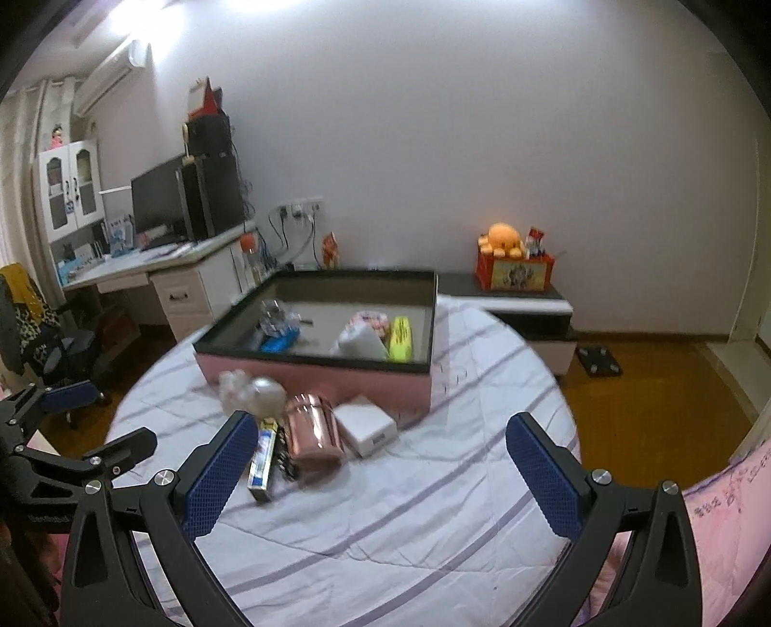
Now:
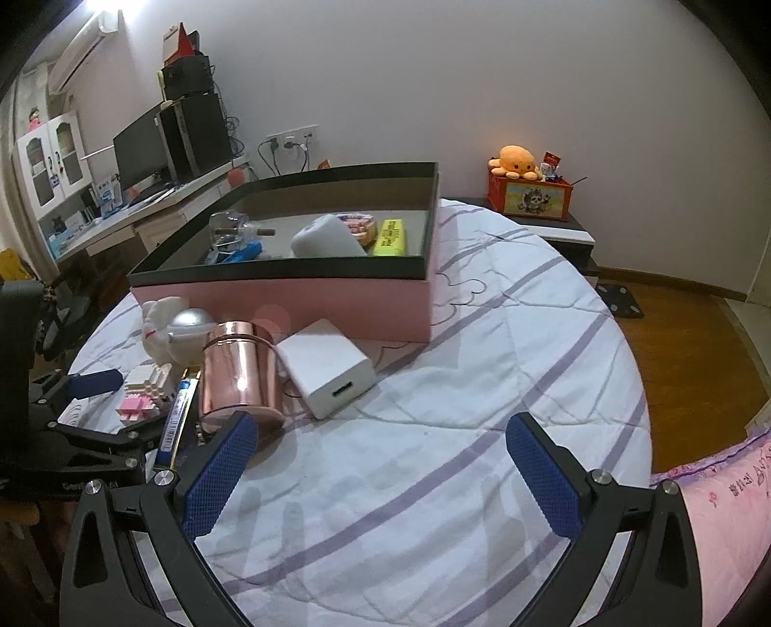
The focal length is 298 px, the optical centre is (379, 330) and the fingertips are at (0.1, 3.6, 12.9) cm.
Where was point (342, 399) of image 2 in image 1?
[378, 445]
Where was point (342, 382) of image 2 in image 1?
[378, 434]
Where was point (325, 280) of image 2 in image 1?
[362, 370]
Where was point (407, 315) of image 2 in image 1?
[416, 395]
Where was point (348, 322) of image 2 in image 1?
[377, 397]
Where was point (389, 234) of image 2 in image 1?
[400, 332]
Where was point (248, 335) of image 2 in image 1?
[318, 405]
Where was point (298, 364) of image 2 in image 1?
[348, 423]
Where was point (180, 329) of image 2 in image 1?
[258, 394]
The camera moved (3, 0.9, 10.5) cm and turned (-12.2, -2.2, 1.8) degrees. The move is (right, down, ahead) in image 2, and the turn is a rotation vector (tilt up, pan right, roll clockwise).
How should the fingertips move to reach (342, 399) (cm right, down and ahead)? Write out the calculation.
Same point in image 1: (378, 445)
Lens distortion: small
With the camera's turn undone = (378, 445) rotated by (12.2, 2.2, -1.8) degrees = (392, 377)
Parallax in x = 392 - 342 = 50 px
Pixels from centre = 392 - 379 = 13 px
Depth = (focal length × move right - pixels from centre × move ahead) / parallax = (298 × 3 - 13 × 10.5) / 50 = (894 - 136.5) / 50 = 757.5 / 50 = 15.2 cm
Right of the camera = (x - centre x) × depth / focal length = (342 - 379) × 15.2 / 298 = -1.9 cm
Down from the camera = (y - centre y) × depth / focal length = (399 - 330) × 15.2 / 298 = 3.5 cm
Offset = (right, down, depth) - fingertips = (-1.9, 3.5, 15.2) - (0.1, 3.6, 12.9) = (-2.0, -0.1, 2.3) cm
Between the fingers? no
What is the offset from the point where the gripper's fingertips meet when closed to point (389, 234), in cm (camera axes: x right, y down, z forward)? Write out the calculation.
Same point in image 1: (400, 332)
Lens distortion: too large to triangulate
Depth ≈ 25.5 cm
Right of the camera ≈ 0.9 cm
Down from the camera ≈ -8.5 cm
Offset = (right, down, depth) - fingertips = (0.9, -8.5, 25.5) - (0.1, 3.6, 12.9) = (0.8, -12.1, 12.6) cm
Between the fingers? no
